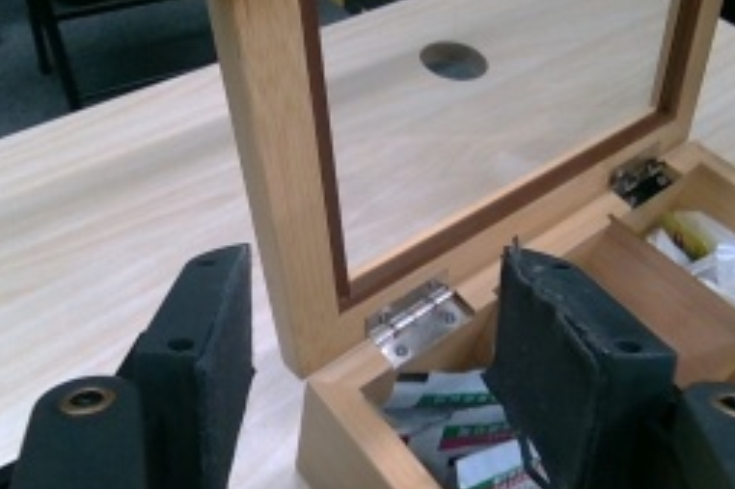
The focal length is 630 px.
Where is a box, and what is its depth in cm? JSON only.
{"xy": [565, 47], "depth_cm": 22.8}
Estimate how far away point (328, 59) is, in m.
0.167
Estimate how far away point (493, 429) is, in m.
0.195
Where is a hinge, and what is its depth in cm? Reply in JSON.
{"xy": [429, 313], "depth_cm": 22.2}
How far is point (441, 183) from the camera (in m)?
0.216
